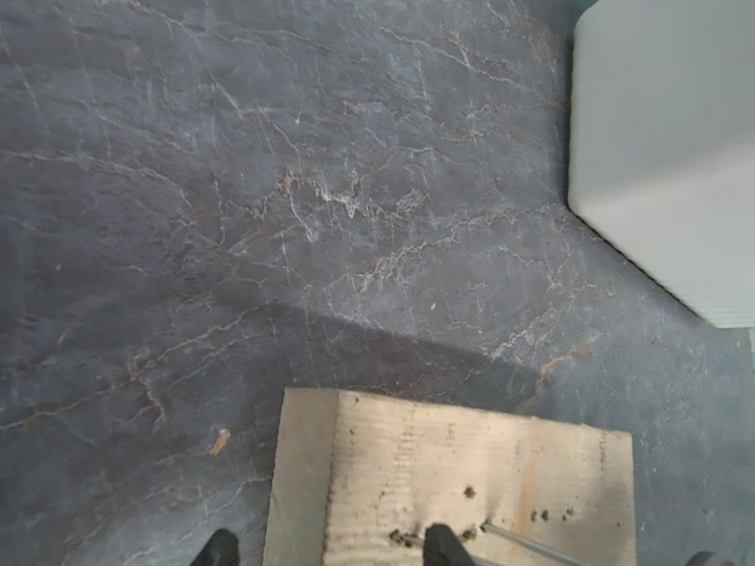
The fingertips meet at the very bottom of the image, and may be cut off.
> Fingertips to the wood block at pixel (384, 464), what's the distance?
Roughly 3.6 cm
